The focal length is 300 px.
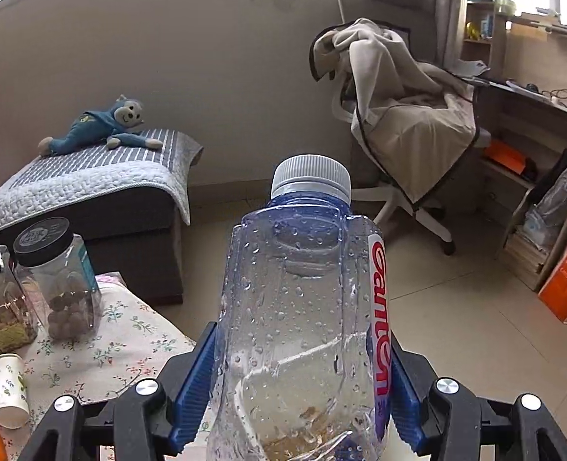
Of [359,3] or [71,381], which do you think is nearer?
[71,381]

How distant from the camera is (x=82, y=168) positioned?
1.930ft

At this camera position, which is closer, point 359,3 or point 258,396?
point 258,396

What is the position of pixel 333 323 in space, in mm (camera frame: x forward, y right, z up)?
(78, 14, -25)

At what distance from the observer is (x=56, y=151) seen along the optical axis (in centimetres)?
70.5

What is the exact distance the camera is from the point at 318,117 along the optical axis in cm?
128.4

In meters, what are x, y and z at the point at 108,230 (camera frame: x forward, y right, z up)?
(0.588, -0.386, 0.006)

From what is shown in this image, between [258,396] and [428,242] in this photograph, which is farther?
[428,242]

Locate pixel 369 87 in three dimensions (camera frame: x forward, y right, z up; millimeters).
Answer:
(763, 238, 409)

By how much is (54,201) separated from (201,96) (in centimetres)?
74.3

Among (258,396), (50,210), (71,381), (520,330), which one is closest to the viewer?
(258,396)

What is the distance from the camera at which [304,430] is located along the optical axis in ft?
0.222

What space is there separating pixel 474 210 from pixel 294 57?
1.196 m

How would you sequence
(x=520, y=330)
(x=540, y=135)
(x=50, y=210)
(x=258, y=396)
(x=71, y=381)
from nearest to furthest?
(x=258, y=396) → (x=71, y=381) → (x=50, y=210) → (x=520, y=330) → (x=540, y=135)

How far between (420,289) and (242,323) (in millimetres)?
923

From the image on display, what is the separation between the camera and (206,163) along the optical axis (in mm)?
1218

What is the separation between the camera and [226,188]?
4.256ft

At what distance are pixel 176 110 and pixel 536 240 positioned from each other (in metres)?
1.487

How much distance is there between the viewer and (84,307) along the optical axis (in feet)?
1.129

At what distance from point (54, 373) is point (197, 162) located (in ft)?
3.070

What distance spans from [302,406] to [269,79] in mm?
1252

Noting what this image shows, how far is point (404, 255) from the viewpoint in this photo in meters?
1.032

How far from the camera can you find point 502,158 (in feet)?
3.680
